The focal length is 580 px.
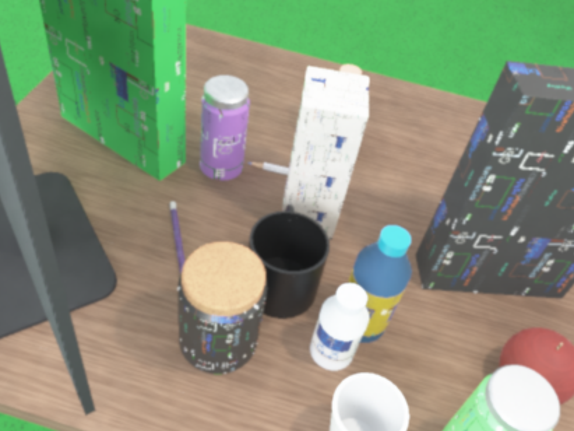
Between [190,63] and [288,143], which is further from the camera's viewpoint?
[190,63]

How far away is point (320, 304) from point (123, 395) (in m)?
0.24

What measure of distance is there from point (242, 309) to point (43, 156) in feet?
1.41

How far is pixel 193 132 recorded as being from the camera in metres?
0.88

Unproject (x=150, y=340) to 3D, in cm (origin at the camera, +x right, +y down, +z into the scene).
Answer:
(-15.0, 13.7, 63.6)

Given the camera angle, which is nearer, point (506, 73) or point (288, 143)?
point (506, 73)

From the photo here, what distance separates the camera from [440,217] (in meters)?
0.69

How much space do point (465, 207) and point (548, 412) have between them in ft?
0.71

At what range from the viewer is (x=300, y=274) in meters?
0.62

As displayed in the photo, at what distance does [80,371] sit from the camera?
0.40 metres

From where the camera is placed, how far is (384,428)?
1.879 ft

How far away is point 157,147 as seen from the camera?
75.4cm

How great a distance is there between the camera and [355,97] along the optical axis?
2.086ft

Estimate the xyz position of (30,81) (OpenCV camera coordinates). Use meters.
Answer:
(-0.838, -0.435, 1.885)

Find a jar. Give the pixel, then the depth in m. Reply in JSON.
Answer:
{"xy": [499, 424], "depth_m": 0.495}

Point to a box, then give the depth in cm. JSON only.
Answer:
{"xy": [326, 144], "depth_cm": 65.0}

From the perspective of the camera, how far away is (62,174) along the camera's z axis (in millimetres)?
770

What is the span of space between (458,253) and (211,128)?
344 millimetres
